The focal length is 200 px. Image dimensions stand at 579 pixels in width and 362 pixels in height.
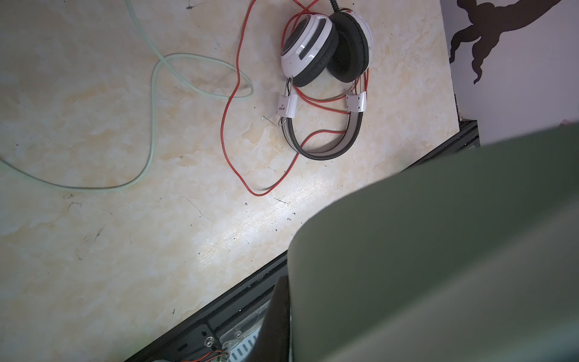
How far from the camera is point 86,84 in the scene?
0.263 metres

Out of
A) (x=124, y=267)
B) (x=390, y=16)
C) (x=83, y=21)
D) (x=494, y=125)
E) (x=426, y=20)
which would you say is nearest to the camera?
(x=83, y=21)

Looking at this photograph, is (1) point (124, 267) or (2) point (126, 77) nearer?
(2) point (126, 77)

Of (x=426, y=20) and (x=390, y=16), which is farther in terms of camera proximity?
(x=426, y=20)

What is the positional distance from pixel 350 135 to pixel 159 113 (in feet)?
1.071

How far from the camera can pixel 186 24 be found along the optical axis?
0.299 meters

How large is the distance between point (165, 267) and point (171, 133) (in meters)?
0.198

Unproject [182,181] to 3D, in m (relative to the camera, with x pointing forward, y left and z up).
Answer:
(0.317, 0.173, -0.013)

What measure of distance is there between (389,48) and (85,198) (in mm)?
602

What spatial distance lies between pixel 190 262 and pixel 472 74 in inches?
31.81

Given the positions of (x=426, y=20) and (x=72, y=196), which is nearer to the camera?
(x=72, y=196)

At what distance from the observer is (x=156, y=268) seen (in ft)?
1.036

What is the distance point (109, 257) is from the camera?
291 millimetres

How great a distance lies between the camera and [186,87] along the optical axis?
307mm

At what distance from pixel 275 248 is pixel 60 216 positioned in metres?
0.310

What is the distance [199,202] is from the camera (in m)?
0.330

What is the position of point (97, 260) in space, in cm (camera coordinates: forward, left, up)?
(28.6, 27.7, -11.7)

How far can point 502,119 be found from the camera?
551mm

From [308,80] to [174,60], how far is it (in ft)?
0.658

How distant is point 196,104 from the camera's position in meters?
0.314

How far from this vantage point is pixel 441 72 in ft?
1.714

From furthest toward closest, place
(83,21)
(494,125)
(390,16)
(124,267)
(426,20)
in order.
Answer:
(494,125) > (426,20) > (390,16) > (124,267) > (83,21)

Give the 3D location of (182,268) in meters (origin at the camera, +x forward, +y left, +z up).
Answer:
(0.330, 0.180, -0.146)
